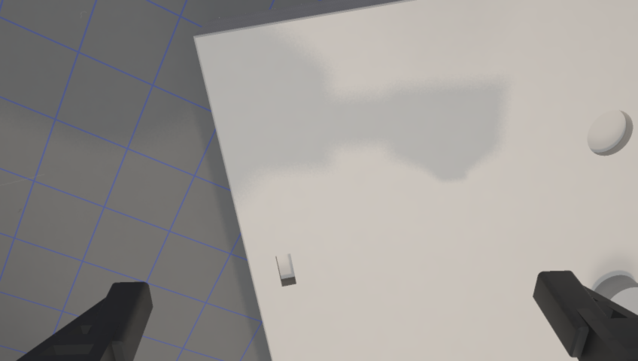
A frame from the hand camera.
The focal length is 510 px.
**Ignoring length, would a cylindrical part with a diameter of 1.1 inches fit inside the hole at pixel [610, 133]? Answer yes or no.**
no

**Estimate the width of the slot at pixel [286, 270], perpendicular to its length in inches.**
about 0.2 inches

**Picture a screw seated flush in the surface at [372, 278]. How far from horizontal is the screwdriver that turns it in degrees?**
about 90 degrees

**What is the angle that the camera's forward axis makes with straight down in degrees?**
about 23 degrees

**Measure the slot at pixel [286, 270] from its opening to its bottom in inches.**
about 0.2 inches

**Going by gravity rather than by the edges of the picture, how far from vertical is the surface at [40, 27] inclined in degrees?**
about 90 degrees

